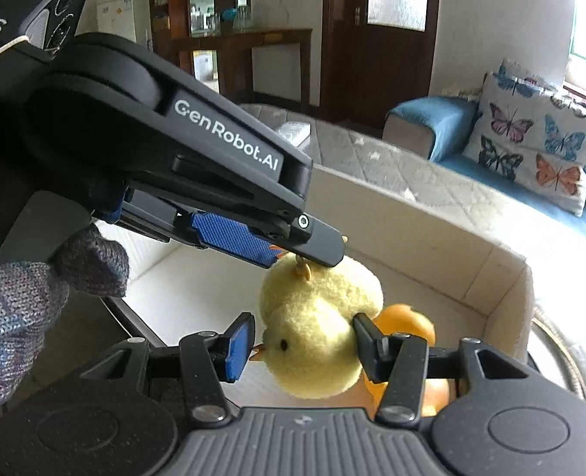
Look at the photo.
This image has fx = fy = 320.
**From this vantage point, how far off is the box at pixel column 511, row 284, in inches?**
7.7

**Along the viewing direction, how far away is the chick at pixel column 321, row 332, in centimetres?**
11.6

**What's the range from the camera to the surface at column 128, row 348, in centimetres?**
7.9

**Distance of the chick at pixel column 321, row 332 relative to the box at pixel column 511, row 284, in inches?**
6.6

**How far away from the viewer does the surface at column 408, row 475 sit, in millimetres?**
38

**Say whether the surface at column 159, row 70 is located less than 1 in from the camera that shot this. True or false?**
False.

